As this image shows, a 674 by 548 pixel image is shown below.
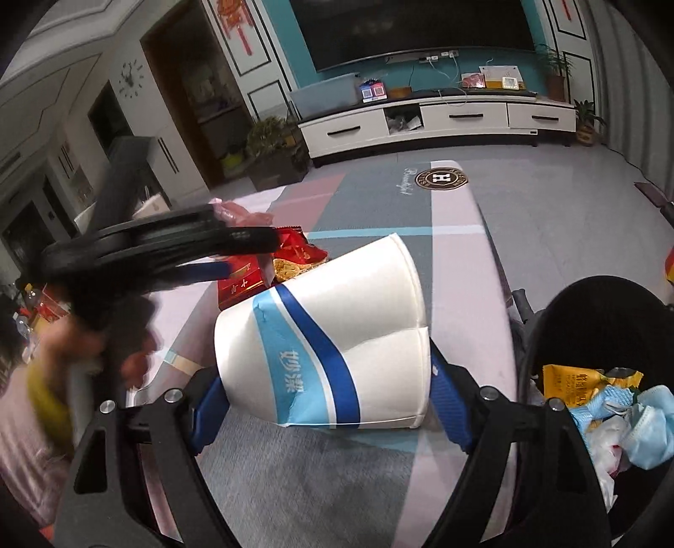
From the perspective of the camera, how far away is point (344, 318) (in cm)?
9.7

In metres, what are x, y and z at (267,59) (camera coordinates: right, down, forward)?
(-0.534, -1.710, 1.495)

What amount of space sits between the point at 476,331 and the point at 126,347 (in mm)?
241

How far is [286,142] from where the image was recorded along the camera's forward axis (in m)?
1.836

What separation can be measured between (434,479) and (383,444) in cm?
4.1

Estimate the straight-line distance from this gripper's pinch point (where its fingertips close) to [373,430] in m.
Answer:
0.070

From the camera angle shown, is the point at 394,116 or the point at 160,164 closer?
the point at 394,116

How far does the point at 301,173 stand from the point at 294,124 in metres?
0.435

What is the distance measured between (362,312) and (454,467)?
116 millimetres

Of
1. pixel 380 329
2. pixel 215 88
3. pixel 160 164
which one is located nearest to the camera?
pixel 380 329

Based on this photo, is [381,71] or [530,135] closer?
[530,135]

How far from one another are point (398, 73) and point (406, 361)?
201.3 cm

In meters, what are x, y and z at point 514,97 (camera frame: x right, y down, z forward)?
(1.164, -1.133, 1.063)

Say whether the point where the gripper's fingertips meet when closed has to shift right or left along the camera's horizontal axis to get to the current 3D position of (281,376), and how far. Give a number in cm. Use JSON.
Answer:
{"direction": "left", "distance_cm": 2.2}

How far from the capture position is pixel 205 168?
255.3 centimetres

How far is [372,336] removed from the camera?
9.8 centimetres

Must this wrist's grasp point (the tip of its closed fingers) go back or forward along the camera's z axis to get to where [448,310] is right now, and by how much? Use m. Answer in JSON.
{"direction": "forward", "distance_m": 0.061}

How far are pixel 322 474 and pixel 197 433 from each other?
4.32 inches

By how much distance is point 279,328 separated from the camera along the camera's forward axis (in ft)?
0.316

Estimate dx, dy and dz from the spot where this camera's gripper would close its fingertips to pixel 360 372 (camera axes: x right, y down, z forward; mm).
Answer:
(9, 2, -33)

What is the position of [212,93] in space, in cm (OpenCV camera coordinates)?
(-140.7, -208.4, 221.7)

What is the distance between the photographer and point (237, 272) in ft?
0.934

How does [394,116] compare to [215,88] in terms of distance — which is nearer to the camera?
[394,116]

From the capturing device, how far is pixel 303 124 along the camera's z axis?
5.263ft

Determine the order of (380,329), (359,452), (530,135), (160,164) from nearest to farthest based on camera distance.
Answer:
(380,329), (359,452), (530,135), (160,164)

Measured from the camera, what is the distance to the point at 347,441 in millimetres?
142

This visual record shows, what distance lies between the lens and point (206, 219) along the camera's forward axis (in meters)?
0.128
